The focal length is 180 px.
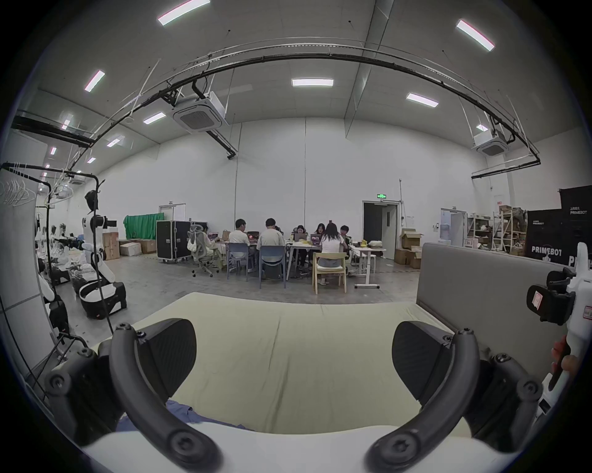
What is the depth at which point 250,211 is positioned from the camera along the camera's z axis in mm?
6255

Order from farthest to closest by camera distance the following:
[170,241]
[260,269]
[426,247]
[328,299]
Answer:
[170,241]
[260,269]
[328,299]
[426,247]

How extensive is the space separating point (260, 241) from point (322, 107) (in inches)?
217.80

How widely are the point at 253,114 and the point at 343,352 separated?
750.8 centimetres

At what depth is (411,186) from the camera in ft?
19.190

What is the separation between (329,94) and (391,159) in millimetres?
3422

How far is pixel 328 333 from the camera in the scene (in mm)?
903

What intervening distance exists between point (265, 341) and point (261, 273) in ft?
7.956

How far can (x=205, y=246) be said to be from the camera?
361.8 centimetres

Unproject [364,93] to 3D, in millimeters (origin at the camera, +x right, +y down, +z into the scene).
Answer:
(2219, -4692, 4135)

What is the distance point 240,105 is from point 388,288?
7188mm

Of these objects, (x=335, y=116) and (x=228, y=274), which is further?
(x=335, y=116)

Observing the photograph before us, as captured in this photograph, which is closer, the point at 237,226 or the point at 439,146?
the point at 237,226

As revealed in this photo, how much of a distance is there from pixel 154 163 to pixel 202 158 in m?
3.136

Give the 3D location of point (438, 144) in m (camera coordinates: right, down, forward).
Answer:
(6.583, -4.316, 5.597)

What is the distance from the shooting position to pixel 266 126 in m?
6.068

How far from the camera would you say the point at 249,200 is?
624.4cm

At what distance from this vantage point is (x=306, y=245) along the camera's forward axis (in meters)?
3.589

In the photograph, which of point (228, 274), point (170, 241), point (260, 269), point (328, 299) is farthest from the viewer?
point (170, 241)

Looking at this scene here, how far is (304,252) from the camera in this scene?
4812mm

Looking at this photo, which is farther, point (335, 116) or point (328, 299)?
point (335, 116)

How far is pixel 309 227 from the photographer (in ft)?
20.146

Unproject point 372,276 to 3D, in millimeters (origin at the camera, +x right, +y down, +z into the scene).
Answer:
(1928, 974, 4096)
